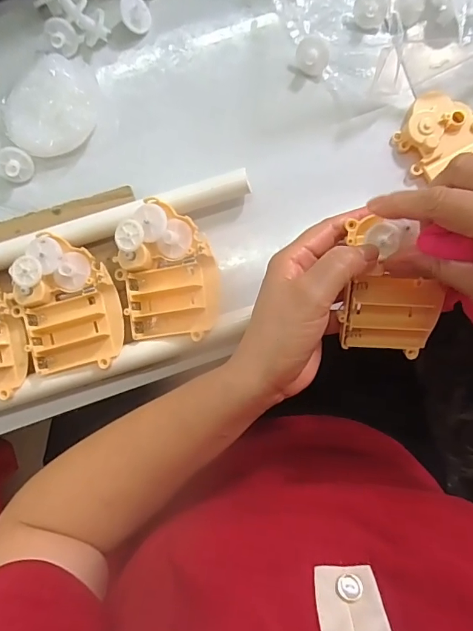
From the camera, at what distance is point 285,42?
368 mm

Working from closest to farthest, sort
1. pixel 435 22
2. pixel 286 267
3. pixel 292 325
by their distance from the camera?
pixel 292 325 → pixel 286 267 → pixel 435 22

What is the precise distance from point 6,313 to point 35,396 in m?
0.065

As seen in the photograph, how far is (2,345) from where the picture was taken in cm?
33.2

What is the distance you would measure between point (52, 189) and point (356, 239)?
0.253m

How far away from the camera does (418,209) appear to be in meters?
0.225

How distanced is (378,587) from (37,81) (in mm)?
419

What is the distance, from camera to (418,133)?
0.343 m

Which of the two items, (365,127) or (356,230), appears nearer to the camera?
(356,230)

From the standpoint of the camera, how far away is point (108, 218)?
0.340 meters

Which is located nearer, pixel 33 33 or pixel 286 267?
pixel 286 267

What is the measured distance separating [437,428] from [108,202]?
51.9 cm

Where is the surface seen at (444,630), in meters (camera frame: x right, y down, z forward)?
(0.094, 0.142, 0.201)

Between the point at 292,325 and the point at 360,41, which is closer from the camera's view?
the point at 292,325

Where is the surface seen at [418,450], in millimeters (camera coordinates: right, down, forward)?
(270, 200, 658)

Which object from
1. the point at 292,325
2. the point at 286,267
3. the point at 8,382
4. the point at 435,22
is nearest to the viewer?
the point at 292,325

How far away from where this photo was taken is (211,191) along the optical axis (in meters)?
0.335

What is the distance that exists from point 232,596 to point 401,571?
0.089 meters

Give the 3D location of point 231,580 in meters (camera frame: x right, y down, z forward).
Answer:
(-0.003, 0.131, 0.219)

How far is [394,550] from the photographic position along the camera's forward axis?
24.1cm

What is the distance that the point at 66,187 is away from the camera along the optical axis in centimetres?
37.1

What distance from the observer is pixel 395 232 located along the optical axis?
26.2 centimetres

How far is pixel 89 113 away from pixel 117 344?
0.190m
